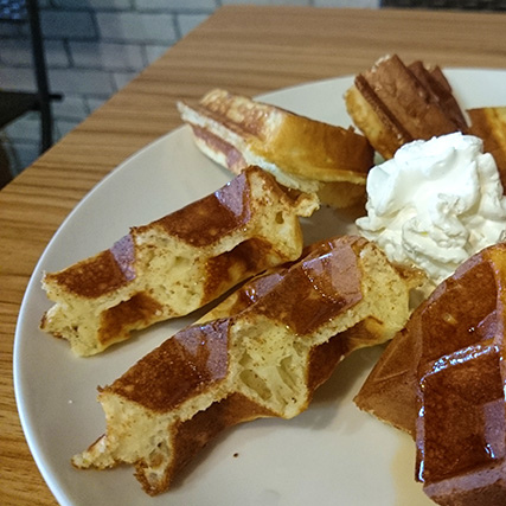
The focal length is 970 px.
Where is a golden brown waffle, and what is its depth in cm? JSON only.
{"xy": [248, 359], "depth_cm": 27.7}
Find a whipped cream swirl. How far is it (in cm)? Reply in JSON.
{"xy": [436, 204], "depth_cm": 31.7}
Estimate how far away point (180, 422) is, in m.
0.269
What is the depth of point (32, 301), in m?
0.306
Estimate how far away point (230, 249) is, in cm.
30.1
